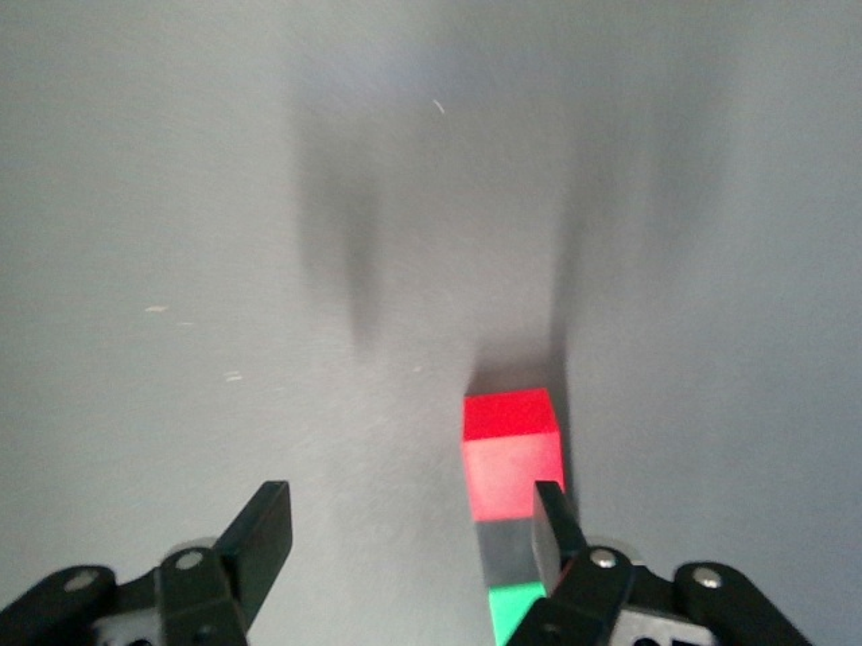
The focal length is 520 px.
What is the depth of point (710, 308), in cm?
20.8
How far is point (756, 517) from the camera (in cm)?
23.6
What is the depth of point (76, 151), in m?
0.19
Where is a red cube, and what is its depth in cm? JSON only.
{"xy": [509, 444], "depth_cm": 18.1}
